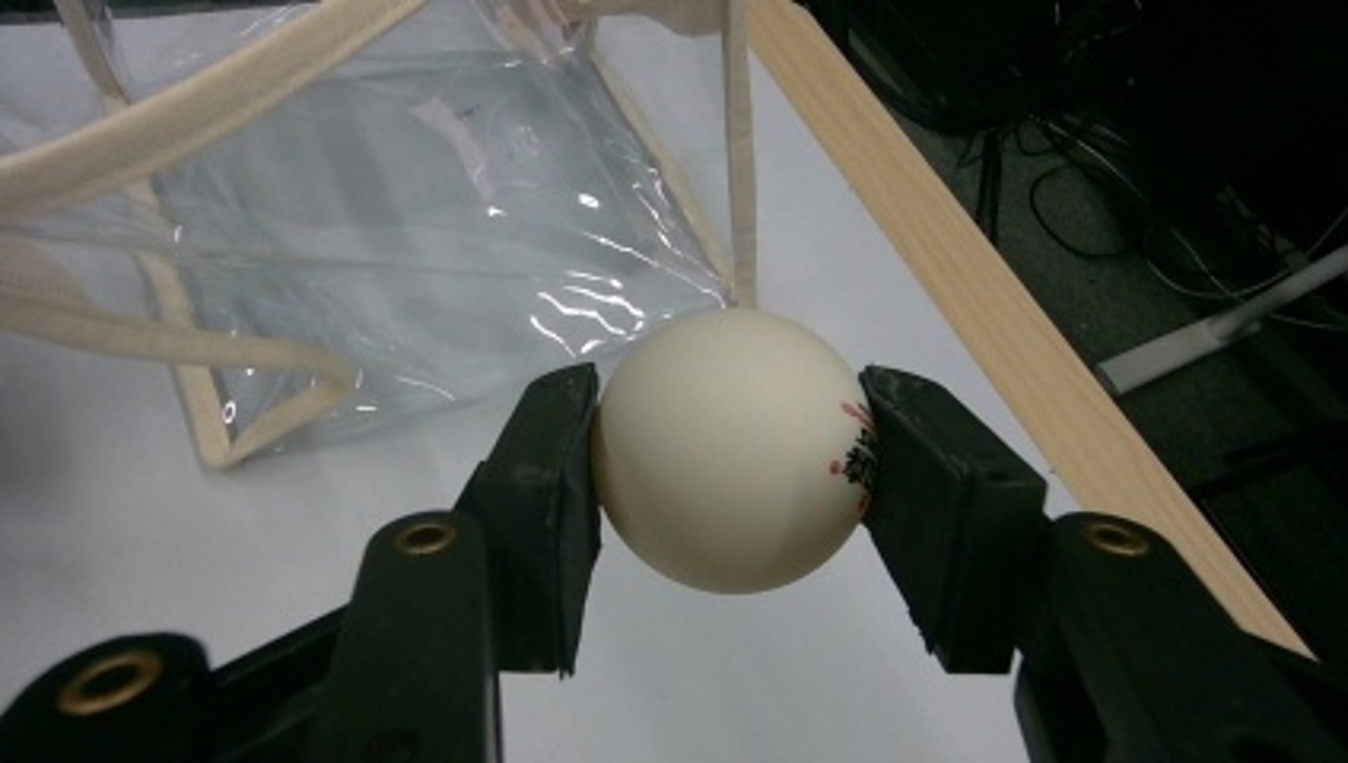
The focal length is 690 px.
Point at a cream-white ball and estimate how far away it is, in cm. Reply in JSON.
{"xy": [732, 449], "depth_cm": 8.3}
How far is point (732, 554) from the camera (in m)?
0.085
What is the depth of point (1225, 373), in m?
1.342
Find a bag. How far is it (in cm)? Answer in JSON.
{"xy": [430, 224], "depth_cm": 33.6}
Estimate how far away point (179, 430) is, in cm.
26.4
